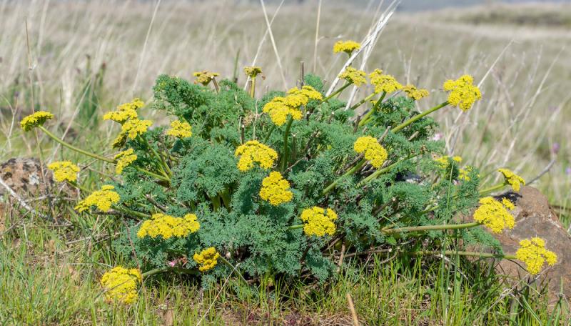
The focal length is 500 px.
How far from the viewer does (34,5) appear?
5816 millimetres

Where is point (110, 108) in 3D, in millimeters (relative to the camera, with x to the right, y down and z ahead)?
(-1752, -548, 4984)

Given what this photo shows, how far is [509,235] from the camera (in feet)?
9.18

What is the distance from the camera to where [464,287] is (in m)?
2.45

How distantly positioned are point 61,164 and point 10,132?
1.21 m

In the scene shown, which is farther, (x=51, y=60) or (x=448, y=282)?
(x=51, y=60)

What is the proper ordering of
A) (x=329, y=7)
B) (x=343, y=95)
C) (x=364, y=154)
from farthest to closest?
(x=329, y=7) > (x=343, y=95) > (x=364, y=154)

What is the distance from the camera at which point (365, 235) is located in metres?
2.36

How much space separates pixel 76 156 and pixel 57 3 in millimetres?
9030

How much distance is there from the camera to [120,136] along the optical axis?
2.45 m

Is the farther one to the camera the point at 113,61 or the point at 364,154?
the point at 113,61

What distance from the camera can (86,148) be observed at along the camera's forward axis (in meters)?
3.87

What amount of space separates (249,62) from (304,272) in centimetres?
224

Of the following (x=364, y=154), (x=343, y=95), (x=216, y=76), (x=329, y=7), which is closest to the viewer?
(x=364, y=154)

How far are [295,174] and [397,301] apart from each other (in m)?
0.73

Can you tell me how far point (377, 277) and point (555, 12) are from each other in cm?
4398

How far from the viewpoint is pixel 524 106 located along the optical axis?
3.85 m

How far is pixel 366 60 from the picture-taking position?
319 cm

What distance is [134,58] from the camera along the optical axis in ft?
24.5

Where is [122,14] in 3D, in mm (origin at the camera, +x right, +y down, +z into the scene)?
(-1826, -1658, 5559)

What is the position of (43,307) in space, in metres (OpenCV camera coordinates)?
(-0.97, 0.58, 2.00)

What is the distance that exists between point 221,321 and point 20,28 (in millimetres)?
5678

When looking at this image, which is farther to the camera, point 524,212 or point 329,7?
point 329,7
